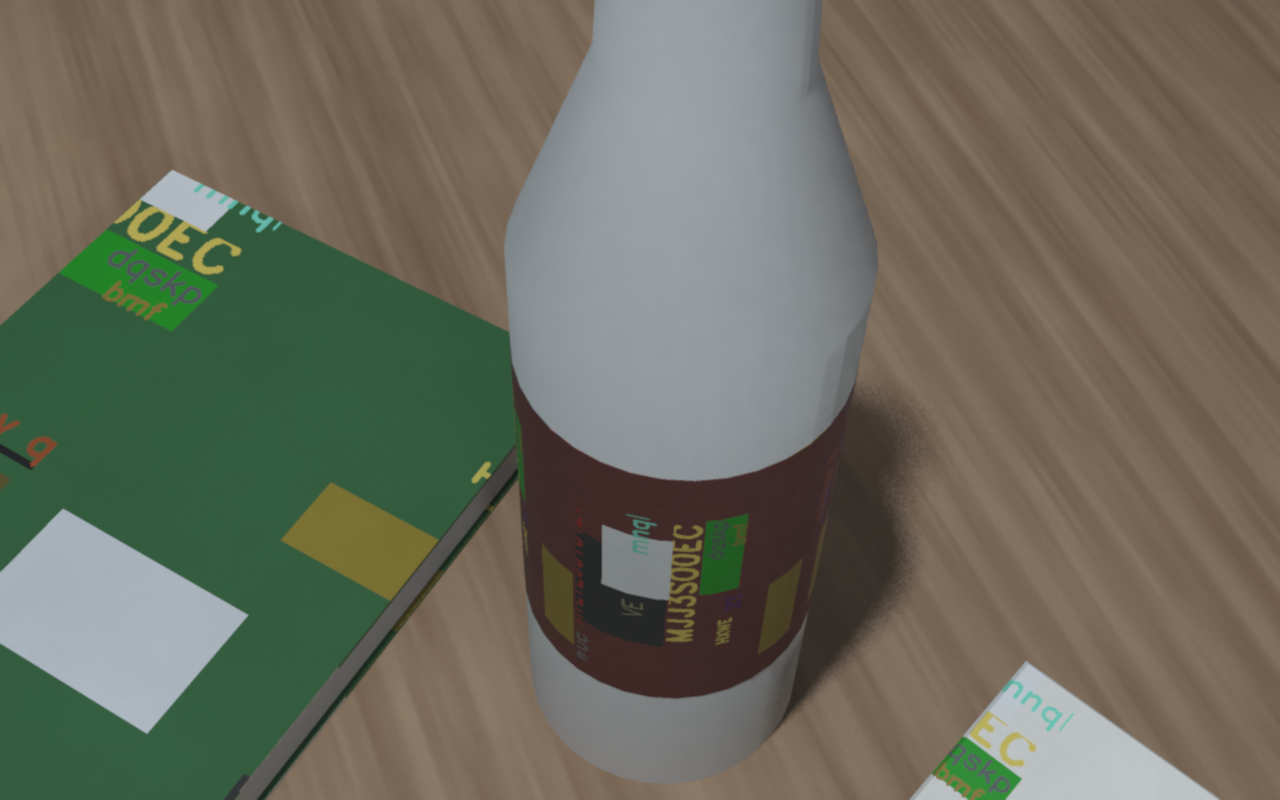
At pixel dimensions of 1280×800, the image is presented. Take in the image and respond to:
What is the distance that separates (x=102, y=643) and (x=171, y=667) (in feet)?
0.055

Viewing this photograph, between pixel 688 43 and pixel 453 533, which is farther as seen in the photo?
pixel 453 533

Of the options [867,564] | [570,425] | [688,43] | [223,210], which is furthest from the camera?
[223,210]

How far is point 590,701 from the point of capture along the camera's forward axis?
33.2cm

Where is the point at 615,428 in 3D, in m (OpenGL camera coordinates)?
(-0.004, -0.004, -0.255)

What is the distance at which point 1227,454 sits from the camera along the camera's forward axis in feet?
1.346

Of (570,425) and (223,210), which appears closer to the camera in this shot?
(570,425)

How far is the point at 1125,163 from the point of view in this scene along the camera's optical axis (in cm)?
47.3

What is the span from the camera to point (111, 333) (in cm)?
40.7

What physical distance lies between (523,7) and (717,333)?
0.978 ft

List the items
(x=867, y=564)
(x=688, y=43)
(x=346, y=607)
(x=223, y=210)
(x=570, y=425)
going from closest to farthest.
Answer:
(x=688, y=43), (x=570, y=425), (x=346, y=607), (x=867, y=564), (x=223, y=210)

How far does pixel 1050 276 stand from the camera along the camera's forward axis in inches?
17.55

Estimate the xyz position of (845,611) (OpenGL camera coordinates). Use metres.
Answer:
(0.048, -0.049, -0.380)

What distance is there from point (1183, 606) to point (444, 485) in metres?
0.176

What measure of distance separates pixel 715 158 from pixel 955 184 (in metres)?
0.258

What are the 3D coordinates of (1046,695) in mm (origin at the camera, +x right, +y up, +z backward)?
(74, -54, -297)

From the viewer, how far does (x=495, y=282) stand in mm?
440

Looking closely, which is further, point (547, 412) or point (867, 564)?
point (867, 564)

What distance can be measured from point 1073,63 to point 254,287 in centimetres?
25.7

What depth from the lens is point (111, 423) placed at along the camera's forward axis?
39.0 cm

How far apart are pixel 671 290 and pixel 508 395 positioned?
0.168 m

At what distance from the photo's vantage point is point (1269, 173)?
1.549 feet

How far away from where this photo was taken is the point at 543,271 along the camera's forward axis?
0.807 ft
